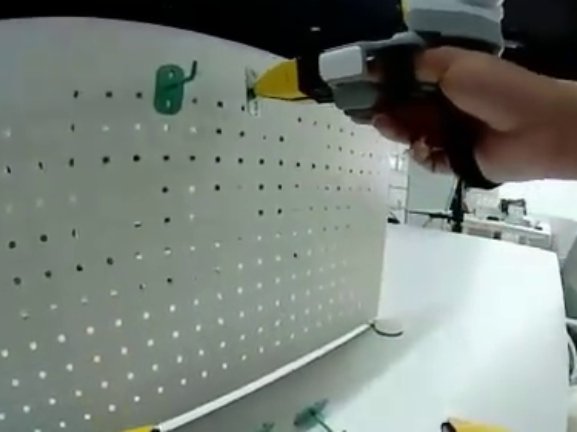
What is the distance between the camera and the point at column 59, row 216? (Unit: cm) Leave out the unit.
19.3
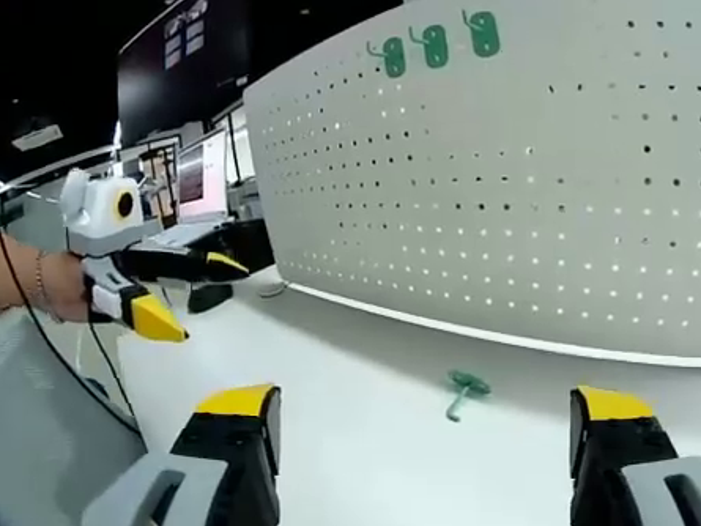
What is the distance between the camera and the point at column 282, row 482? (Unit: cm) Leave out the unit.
22.6
